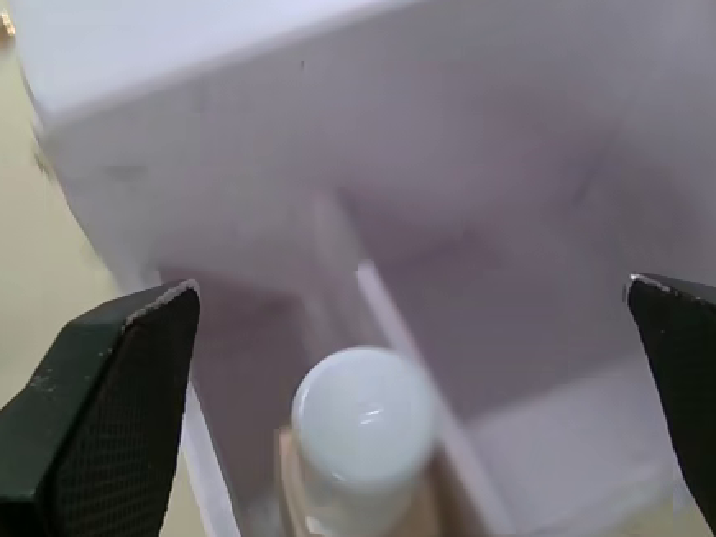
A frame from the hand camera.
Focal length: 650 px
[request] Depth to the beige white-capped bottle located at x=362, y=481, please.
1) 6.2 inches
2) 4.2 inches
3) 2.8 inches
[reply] 2
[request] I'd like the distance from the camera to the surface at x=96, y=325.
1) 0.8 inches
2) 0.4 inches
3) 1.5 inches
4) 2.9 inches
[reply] 4
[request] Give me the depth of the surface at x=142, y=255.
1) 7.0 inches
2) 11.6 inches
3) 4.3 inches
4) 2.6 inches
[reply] 1
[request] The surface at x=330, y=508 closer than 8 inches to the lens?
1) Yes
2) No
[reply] 1
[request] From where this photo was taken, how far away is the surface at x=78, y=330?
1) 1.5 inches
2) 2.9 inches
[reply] 2
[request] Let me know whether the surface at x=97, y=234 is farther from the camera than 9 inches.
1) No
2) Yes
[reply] 1
